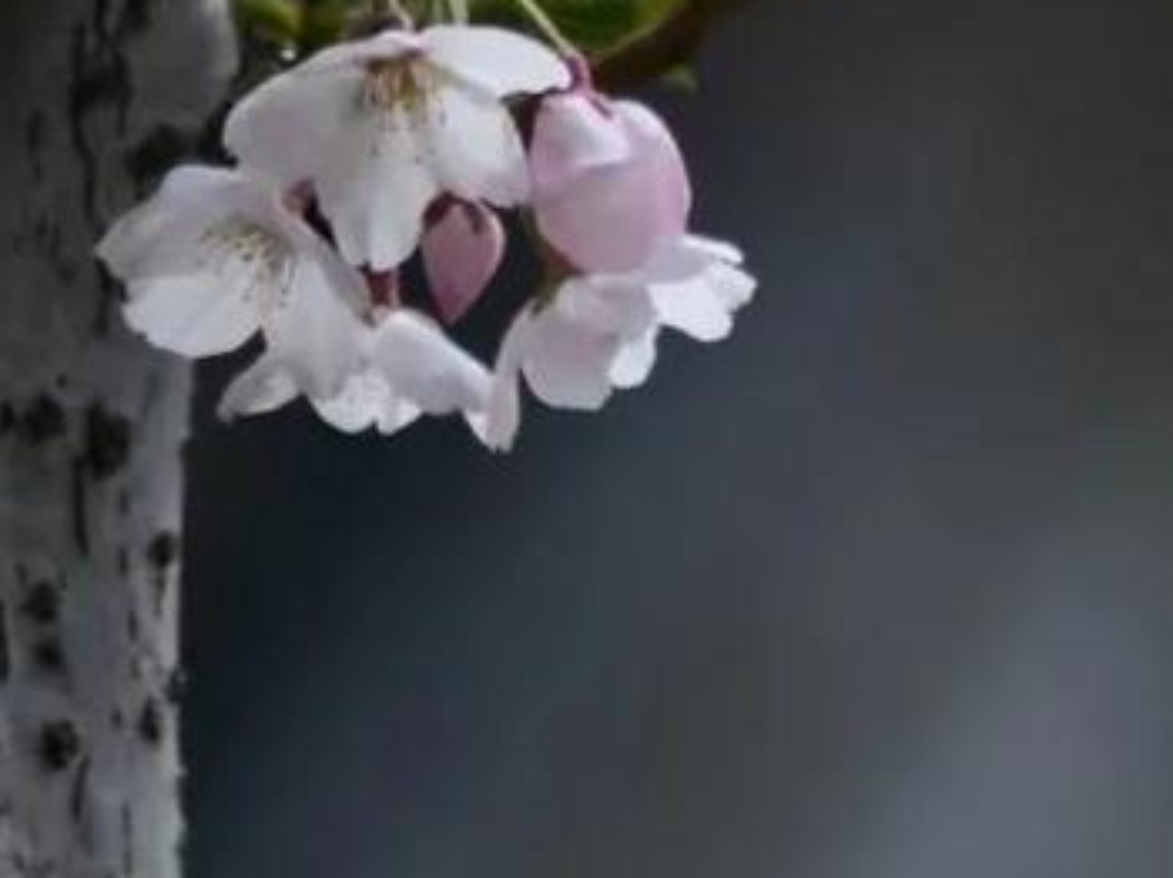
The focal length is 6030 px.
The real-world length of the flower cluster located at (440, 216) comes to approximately 6 cm.
